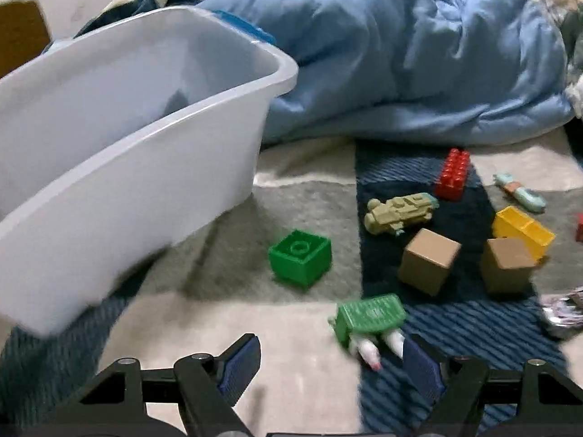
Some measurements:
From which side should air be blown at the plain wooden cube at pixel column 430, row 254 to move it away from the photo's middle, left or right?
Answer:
Left.
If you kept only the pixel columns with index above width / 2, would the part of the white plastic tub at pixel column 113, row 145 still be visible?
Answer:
No.
